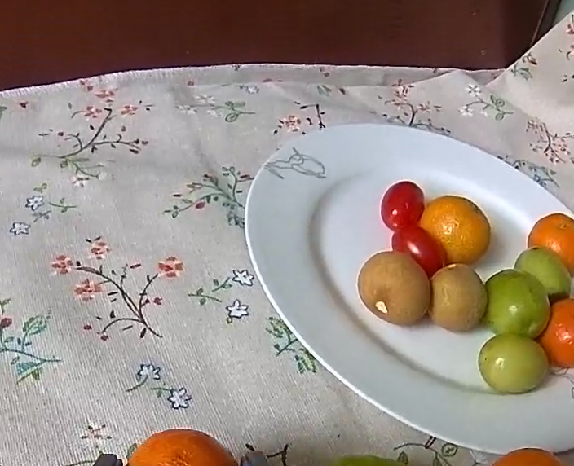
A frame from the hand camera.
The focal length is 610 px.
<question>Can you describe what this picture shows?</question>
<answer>A white plate holding small red, orange, brown and green fruits sits on a flowery tablecloth, with more round fruit at the bottom edge.</answer>
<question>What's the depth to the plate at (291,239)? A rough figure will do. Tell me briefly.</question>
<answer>Approximately 262 millimeters.</answer>
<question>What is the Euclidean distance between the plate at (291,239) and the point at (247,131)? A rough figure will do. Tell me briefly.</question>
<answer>Estimated: 91 millimeters.</answer>
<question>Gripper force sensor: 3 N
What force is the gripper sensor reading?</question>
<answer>The gripper force sensor reads 3 N.</answer>
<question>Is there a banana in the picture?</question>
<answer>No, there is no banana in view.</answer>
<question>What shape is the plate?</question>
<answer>The plate looks oval from this angle.</answer>
